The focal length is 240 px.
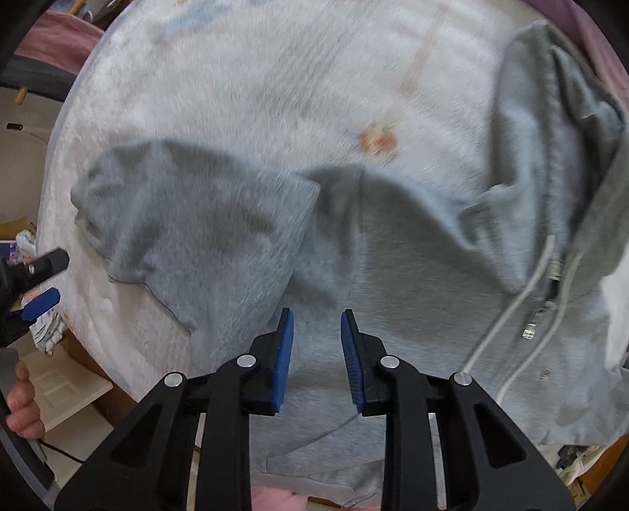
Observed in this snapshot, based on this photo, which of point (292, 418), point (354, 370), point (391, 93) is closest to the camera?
point (354, 370)

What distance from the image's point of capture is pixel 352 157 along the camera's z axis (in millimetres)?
181

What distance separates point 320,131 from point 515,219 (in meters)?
0.185

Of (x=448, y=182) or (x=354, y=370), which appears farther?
(x=448, y=182)

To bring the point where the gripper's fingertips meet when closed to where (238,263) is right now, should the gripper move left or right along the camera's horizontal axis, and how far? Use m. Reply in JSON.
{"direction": "left", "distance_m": 0.061}

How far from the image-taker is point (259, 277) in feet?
0.582

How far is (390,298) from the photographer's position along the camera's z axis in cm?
18.7

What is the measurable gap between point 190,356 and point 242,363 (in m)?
0.193

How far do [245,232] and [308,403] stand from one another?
0.168 m

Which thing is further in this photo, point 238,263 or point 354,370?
point 238,263

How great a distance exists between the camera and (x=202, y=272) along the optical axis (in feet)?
0.653

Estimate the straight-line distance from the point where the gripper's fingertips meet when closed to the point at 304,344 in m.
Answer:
0.077

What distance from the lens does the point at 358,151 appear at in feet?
0.590

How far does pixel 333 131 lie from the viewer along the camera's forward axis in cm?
18.1

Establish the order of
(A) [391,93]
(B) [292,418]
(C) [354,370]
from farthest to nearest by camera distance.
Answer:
1. (B) [292,418]
2. (A) [391,93]
3. (C) [354,370]

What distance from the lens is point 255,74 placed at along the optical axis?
0.596ft

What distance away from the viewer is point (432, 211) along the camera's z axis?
0.526 feet

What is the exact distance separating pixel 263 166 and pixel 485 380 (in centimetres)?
29.8

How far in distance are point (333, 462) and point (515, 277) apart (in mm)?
270

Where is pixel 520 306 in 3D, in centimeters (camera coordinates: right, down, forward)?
(19.7, 4.8, 16.6)

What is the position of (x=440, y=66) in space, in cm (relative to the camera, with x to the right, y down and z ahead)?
(12.3, -18.6, 15.8)

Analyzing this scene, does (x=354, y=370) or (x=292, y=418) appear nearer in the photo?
(x=354, y=370)

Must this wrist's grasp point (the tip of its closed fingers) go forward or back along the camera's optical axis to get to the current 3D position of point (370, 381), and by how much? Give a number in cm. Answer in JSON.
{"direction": "back", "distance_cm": 6.0}

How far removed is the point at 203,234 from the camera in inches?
7.63

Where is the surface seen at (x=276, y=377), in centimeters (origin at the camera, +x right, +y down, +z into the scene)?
(-1.3, 4.2, 7.5)

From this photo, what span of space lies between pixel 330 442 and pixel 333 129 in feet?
0.983

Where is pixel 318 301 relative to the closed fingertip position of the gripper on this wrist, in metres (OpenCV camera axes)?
(0.002, 0.000, 0.064)
